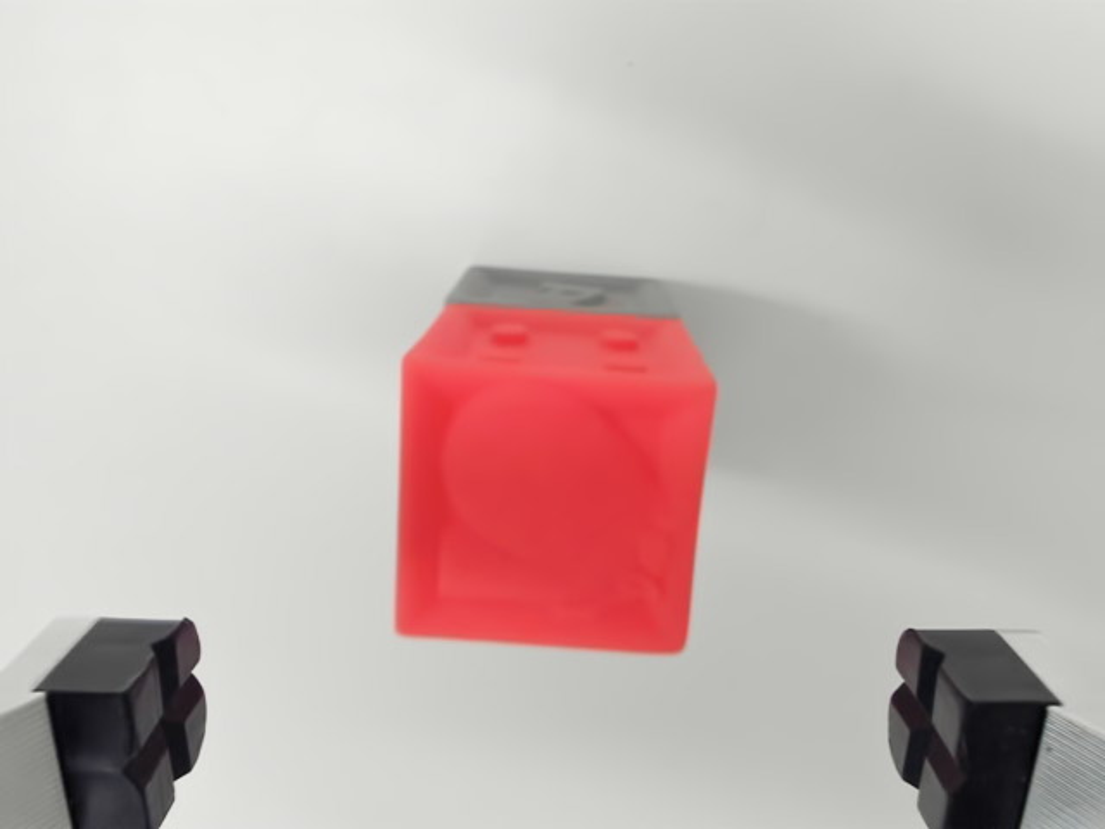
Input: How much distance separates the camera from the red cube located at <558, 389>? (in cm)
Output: 15.1
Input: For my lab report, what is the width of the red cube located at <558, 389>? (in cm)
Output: 5.3
